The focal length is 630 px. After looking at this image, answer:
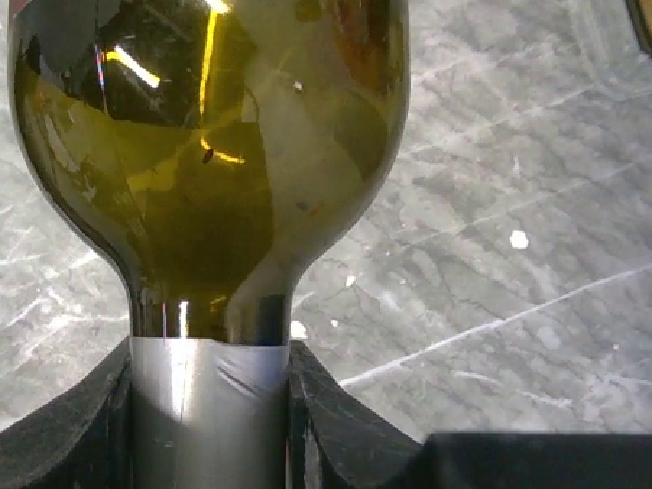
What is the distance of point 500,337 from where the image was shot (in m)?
0.256

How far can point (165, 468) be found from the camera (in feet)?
0.327

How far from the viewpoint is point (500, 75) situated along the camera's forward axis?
26.7 cm

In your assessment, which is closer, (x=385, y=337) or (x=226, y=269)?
(x=226, y=269)

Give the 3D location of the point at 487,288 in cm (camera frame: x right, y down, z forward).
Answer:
(6.3, 1.8, 25.8)

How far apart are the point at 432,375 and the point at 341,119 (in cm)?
17.5

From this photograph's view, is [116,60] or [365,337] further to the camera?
[365,337]

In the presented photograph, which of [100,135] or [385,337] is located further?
[385,337]

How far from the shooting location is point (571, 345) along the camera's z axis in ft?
0.844

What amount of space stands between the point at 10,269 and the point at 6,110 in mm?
69

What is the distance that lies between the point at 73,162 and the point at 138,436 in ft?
0.155

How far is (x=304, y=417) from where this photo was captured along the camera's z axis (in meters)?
0.097

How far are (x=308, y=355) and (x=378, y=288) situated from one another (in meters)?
0.130

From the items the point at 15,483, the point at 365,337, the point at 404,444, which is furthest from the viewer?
the point at 365,337

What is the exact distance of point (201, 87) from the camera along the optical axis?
0.090m

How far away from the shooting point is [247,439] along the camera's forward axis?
10.2 cm

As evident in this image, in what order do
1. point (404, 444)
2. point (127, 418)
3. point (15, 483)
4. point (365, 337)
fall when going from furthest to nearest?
point (365, 337) > point (127, 418) > point (404, 444) > point (15, 483)

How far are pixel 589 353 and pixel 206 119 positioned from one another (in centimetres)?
21.4

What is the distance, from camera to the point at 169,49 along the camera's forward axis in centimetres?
8.9

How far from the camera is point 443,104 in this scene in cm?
26.5

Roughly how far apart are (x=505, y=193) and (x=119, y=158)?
0.197 meters

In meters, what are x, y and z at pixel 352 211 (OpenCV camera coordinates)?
(0.004, -0.006, 0.110)

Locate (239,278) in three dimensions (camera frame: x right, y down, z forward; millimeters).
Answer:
(-15, 6, 103)
